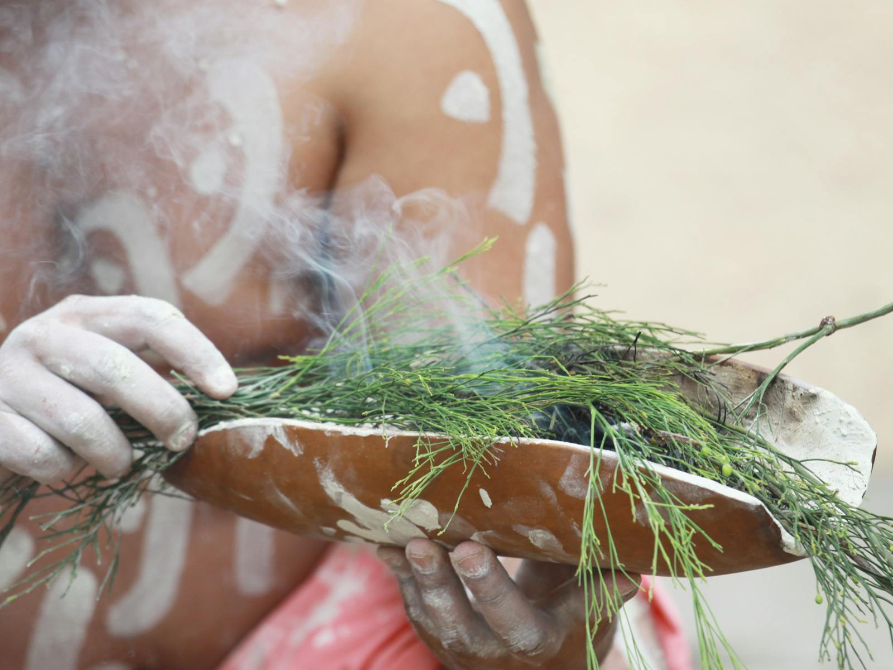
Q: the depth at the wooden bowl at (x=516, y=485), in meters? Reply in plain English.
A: The distance from the camera to the wooden bowl at (x=516, y=485) is 0.674 meters.
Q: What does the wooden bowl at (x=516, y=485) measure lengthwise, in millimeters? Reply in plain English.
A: Lengthwise, the wooden bowl at (x=516, y=485) comes in at around 380 millimeters.
